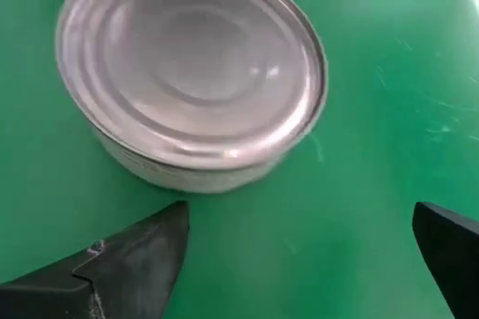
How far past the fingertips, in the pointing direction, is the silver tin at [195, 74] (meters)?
0.005 meters
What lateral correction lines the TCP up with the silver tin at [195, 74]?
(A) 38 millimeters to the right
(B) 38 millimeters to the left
B
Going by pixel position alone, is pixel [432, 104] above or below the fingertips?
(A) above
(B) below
A
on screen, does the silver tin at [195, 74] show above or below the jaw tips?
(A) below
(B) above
B
